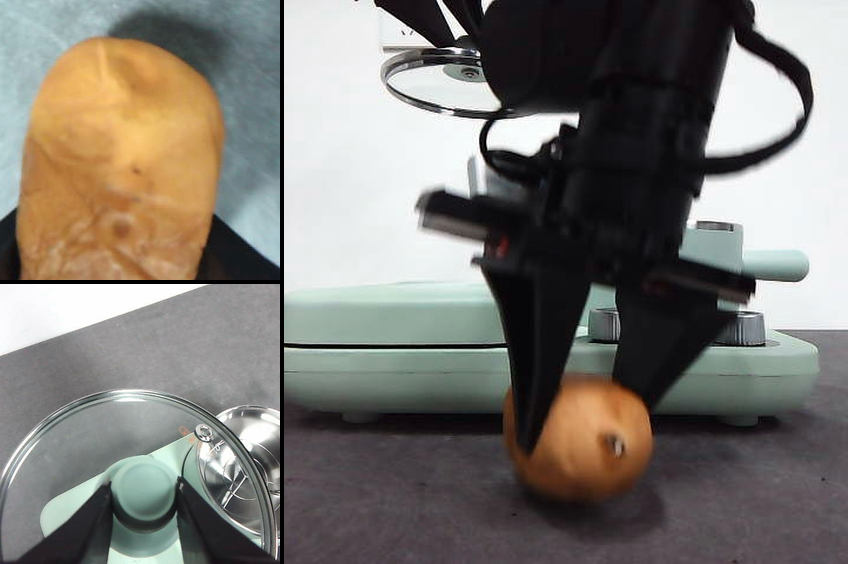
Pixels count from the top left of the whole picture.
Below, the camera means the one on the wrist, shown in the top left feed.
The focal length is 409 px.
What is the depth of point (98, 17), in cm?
13.5
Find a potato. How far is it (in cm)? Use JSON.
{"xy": [118, 196], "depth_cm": 9.2}
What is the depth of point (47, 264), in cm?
9.4
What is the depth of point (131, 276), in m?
0.093
